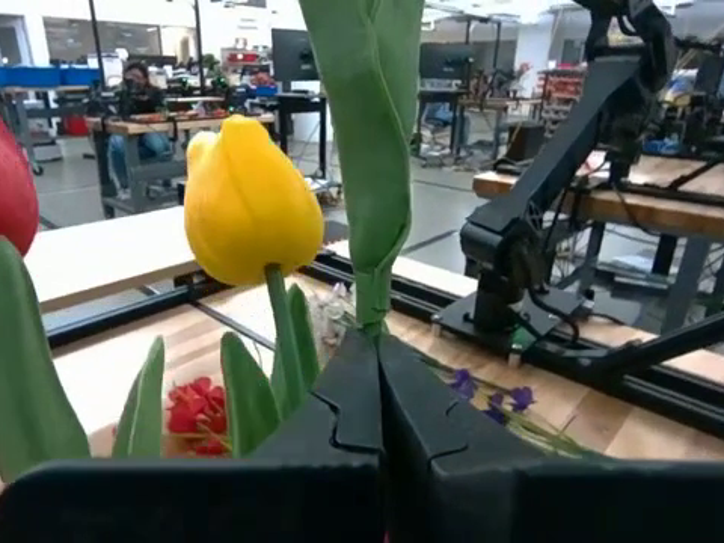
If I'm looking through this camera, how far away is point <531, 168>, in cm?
Approximately 59.3 centimeters
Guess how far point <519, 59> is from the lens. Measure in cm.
Approximately 512.7 centimeters
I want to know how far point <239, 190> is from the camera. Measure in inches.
Approximately 4.6 inches
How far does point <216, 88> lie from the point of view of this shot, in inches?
Approximately 144.4 inches
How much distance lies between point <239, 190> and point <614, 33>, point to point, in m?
Approximately 0.622 meters
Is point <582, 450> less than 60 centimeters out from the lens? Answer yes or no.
Yes
